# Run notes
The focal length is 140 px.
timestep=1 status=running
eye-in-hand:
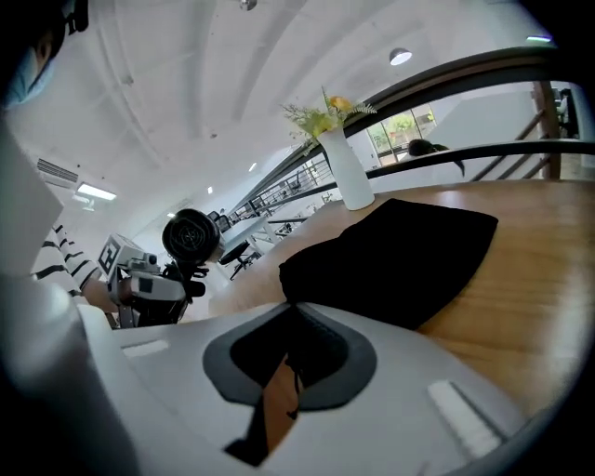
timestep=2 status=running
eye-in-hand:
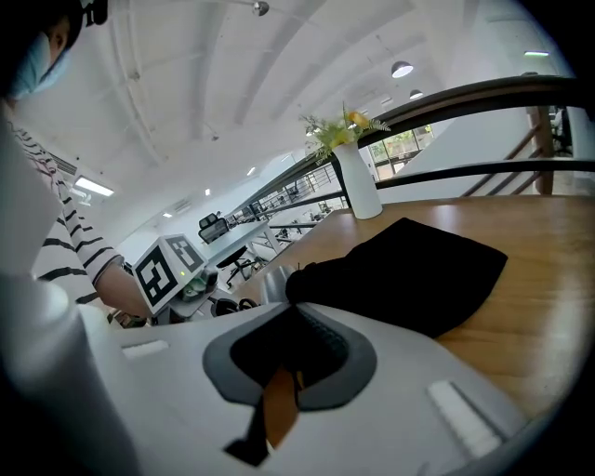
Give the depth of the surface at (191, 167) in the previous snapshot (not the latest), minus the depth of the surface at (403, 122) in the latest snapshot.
3.02 m
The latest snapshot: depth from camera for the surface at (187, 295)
0.13 m
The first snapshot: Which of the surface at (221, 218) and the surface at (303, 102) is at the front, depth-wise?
The surface at (303, 102)
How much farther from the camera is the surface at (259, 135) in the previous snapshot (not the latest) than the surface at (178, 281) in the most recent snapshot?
3.87 m
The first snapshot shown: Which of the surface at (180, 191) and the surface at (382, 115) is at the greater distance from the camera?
The surface at (180, 191)
